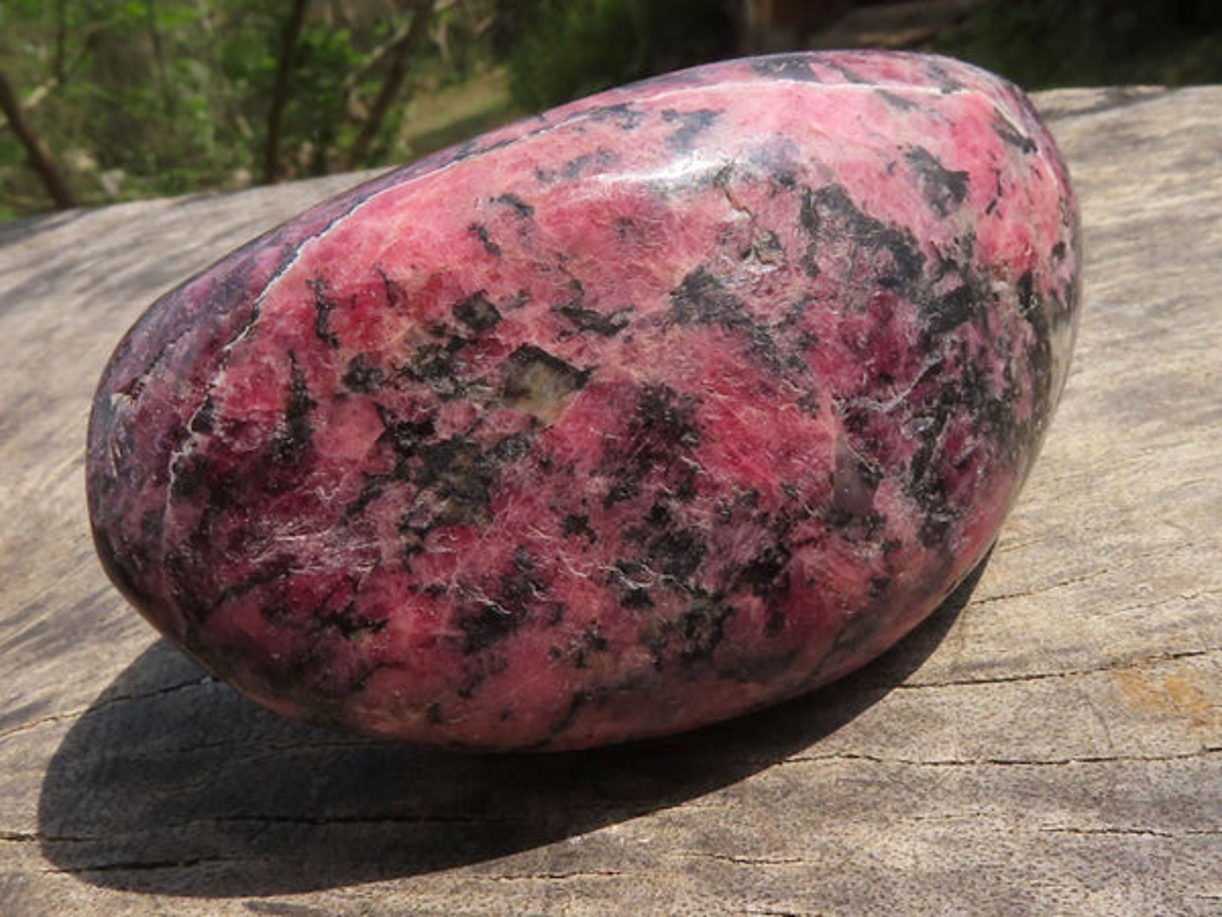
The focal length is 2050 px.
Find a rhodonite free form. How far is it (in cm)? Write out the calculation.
Pixel: (601, 404)
Opposite edges: (113, 575), (1074, 249)
Size in the image = √((1074 − 113)² + (575 − 249)²) = 1015 px
Physical size ≈ 12.0 cm
Depth = focal length × physical size / size in the image = 2050 × 12.0 / 1015 = 24.2 cm
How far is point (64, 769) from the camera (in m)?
0.279
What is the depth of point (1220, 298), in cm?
34.5
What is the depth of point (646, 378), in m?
0.240
